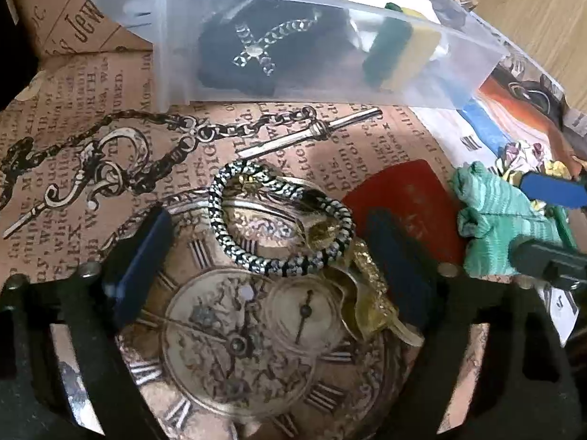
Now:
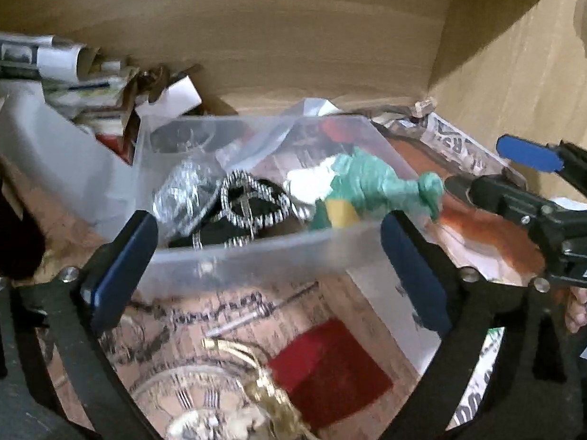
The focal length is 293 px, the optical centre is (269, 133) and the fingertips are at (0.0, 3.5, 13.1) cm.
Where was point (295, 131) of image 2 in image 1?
out of view
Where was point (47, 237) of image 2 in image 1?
[41, 55]
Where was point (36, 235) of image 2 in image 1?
[29, 51]
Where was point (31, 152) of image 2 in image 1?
out of view
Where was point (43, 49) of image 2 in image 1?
out of view
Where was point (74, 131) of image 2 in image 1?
out of view
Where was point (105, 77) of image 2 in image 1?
out of view
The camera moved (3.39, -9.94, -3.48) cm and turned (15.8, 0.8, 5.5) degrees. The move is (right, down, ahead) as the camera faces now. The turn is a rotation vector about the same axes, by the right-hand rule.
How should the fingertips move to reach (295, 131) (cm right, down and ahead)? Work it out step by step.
Same point in image 1: out of view, so can't triangulate
Depth ≈ 33.8 cm
Right of the camera = (x - centre x) × depth / focal length = (295 - 269) × 33.8 / 293 = 3.0 cm
Down from the camera = (y - centre y) × depth / focal length = (131 - 133) × 33.8 / 293 = -0.2 cm
Offset = (right, down, depth) - fingertips = (3.0, -0.2, 33.8) - (0.0, 3.5, 13.1) = (3.0, -3.7, 20.7) cm
If I closed now, would that point be between the fingertips? no
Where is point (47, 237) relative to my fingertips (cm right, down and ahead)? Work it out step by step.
Same point in image 1: (41, 55)
Lens distortion: too large to triangulate
Depth ≈ 21.7 cm
Right of the camera ≈ -22.4 cm
Down from the camera ≈ 10.5 cm
Offset = (right, down, depth) - fingertips = (-22.4, 10.5, 21.7) - (0.0, 3.5, 13.1) = (-22.4, 7.0, 8.6) cm
If I closed now, would that point be between the fingertips? no
